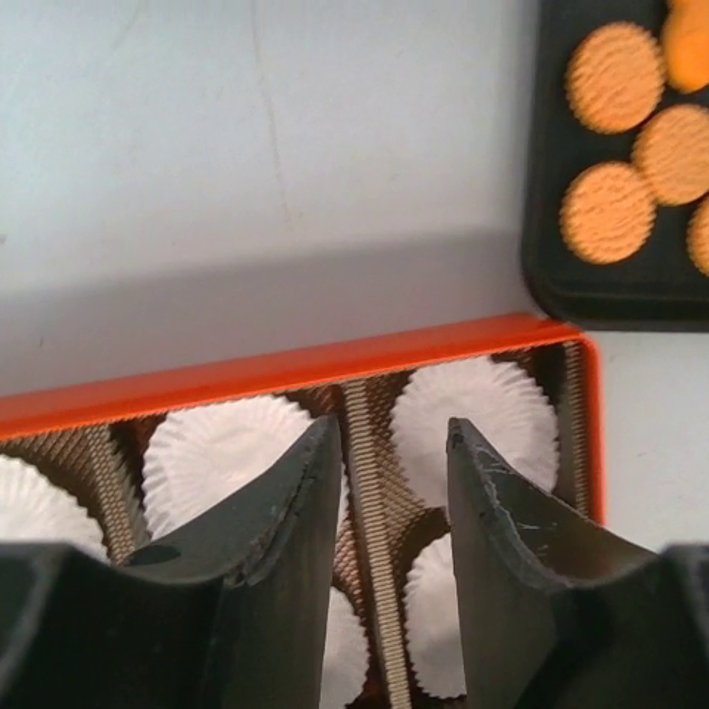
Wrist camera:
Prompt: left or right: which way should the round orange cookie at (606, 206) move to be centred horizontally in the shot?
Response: Left.

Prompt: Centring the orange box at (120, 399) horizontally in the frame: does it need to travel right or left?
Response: Right.

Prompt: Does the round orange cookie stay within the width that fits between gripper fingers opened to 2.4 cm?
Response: No.

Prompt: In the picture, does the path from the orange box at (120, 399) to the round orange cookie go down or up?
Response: Up.

